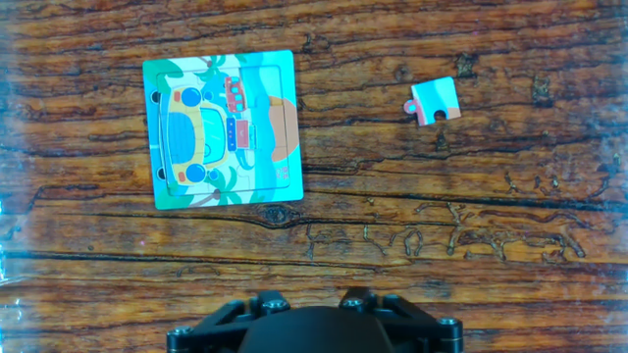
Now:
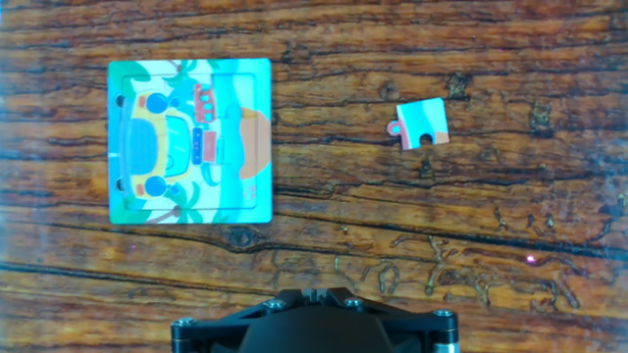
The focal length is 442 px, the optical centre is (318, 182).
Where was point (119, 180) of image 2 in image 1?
[161, 170]
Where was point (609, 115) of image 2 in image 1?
[602, 83]
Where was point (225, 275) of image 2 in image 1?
[264, 249]
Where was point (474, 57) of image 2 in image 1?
[478, 38]
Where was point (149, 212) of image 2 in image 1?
[192, 196]
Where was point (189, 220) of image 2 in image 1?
[229, 201]
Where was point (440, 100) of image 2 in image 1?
[450, 79]
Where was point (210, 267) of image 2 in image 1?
[250, 243]
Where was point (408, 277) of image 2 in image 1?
[431, 239]
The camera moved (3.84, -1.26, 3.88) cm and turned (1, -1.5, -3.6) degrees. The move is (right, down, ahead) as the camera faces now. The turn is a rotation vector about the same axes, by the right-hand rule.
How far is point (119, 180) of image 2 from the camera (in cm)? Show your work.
In image 1: (161, 170)
Lens distortion: small
Without the rotation = (161, 170) rotated by (-1, 1.5, 3.6) degrees = (175, 168)
Parallax in x = 175 − 119 = 56 px
Pixels from centre = 175 − 318 = -143 px
Depth = (focal length × move right − pixels from centre × move ahead) ÷ parallax = (442 × 3.84 − (-143) × 3.88) ÷ 56 = (1697.28 − (-554.84)) ÷ 56 = 2252.12 ÷ 56 = 40.2 cm
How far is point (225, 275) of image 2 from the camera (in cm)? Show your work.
In image 1: (264, 249)
Lens distortion: small
Without the rotation = (264, 249) rotated by (-1, 1.5, 3.6) degrees = (271, 254)
Parallax in x = 271 − 225 = 46 px
Pixels from centre = 271 − 318 = -47 px
Depth = (focal length × move right − pixels from centre × move ahead) ÷ parallax = (442 × 3.84 − (-47) × 3.88) ÷ 46 = (1697.28 − (-182.36)) ÷ 46 = 1879.64 ÷ 46 = 40.9 cm
